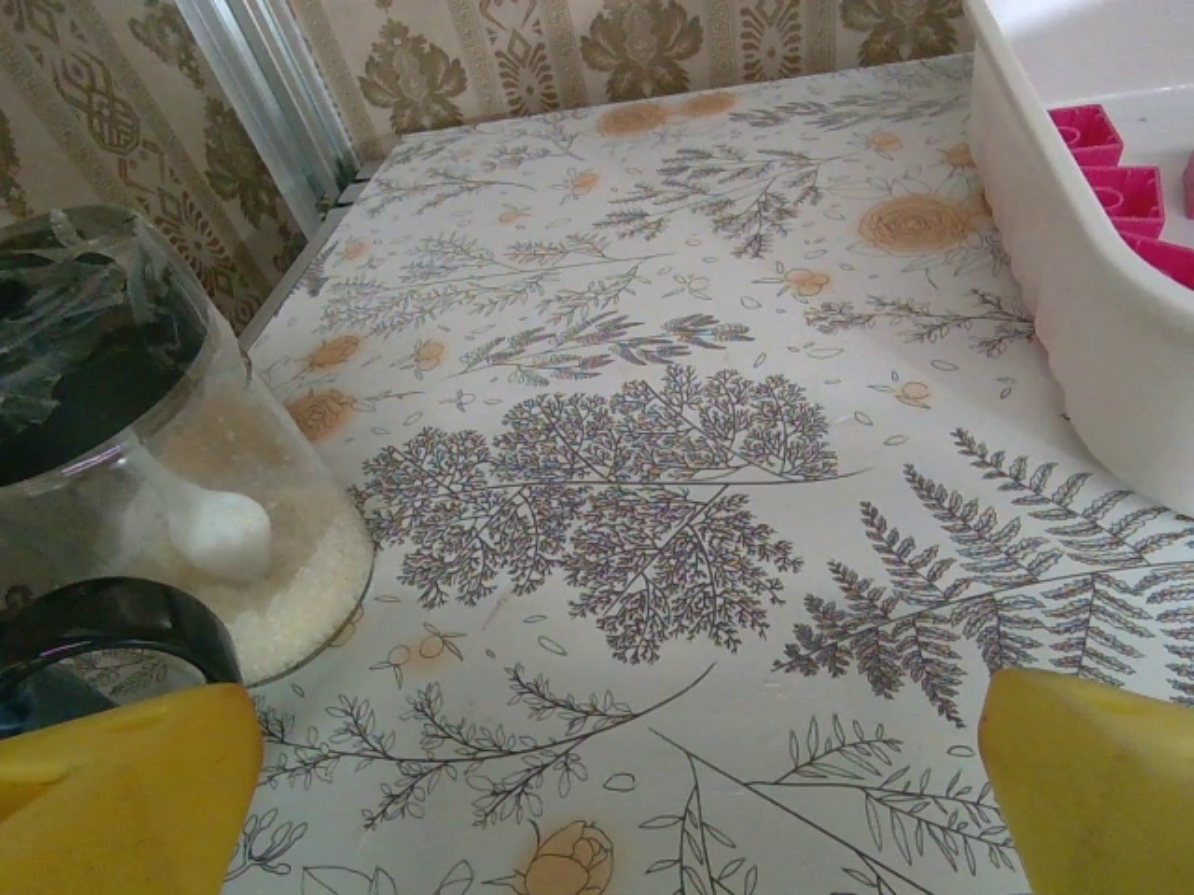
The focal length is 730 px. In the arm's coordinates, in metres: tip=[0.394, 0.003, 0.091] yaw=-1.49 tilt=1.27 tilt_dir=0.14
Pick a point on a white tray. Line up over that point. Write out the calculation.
White tray: pixel (1112, 317)
Spot straight below the gripper: (686, 883)
Offset right in the picture ≈ 0.106 m
Offset up in the picture ≈ 0.086 m
Picture right, in the arm's axes = (cos(yaw), sin(yaw)) = (cos(-1.49), sin(-1.49)) = (0.081, -0.997)
Picture up, in the arm's axes = (-sin(yaw), cos(yaw)) = (0.997, 0.081)
Move = offset right · picture right + offset up · picture up = 0.106 · (0.081, -0.997) + 0.086 · (0.997, 0.081) = (0.094, -0.099) m
New position = tip + move = (0.394, 0.003) + (0.094, -0.099) = (0.488, -0.096) m
Distance to move = √(0.094² + (-0.099)²) = 0.137 m
Lined up to begin with (within 0.02 m)? 0.137 ≥ 0.02, so no
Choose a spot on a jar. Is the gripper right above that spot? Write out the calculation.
Jar: pixel (155, 465)
Spot straight below the gripper: (686, 883)
Offset right in the picture ≈ -0.095 m
Offset up in the picture ≈ 0.062 m
Picture right, in the arm's axes = (cos(yaw), sin(yaw)) = (cos(-1.49), sin(-1.49)) = (0.081, -0.997)
Picture up, in the arm's axes = (-sin(yaw), cos(yaw)) = (0.997, 0.081)
Move = offset right · picture right + offset up · picture up = -0.095 · (0.081, -0.997) + 0.062 · (0.997, 0.081) = (0.054, 0.100) m
New position = tip + move = (0.394, 0.003) + (0.054, 0.100) = (0.448, 0.103) m
Distance to move = √(0.054² + 0.100²) = 0.114 m
Lined up (within 0.02 m)? 0.114 ≥ 0.02, so no
